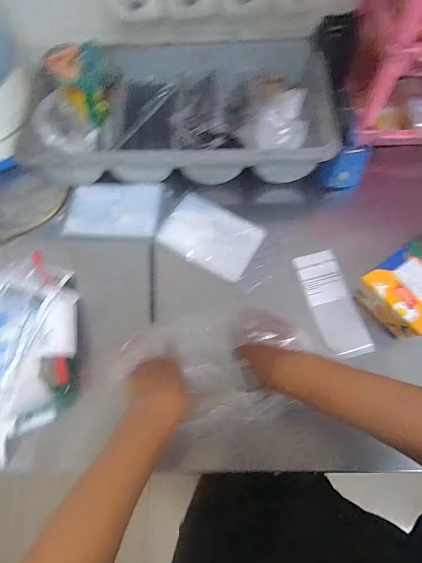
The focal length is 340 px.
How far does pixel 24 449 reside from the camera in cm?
45.9

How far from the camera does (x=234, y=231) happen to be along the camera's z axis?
21.52 inches

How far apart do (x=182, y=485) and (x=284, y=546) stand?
35.1cm

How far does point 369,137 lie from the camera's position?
1.833 ft

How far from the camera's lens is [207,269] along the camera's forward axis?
0.538 meters

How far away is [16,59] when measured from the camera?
1.837 feet

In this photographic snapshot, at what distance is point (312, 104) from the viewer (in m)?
0.586

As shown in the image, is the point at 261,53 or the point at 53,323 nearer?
the point at 53,323

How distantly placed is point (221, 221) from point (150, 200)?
12.7cm

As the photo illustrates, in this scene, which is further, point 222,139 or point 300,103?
point 300,103

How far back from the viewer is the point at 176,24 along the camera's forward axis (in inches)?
22.19

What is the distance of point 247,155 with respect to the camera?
1.805 ft

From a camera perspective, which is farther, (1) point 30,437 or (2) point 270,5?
(2) point 270,5

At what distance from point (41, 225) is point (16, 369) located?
9.88 inches

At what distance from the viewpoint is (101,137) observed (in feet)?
1.900

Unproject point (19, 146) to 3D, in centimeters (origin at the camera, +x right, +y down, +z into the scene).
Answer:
(-29.5, -20.8, 52.9)

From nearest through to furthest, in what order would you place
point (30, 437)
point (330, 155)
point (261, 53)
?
1. point (30, 437)
2. point (330, 155)
3. point (261, 53)

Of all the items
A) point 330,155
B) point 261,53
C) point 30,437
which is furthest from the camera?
point 261,53

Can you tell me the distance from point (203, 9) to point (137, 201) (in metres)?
0.318

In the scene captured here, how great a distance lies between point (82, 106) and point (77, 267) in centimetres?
27.4

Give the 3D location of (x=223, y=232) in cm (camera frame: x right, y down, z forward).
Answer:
(2.0, -7.9, 54.9)

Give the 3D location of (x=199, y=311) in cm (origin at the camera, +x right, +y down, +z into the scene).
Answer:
(-1.7, 4.6, 52.5)

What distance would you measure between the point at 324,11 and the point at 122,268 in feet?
1.691
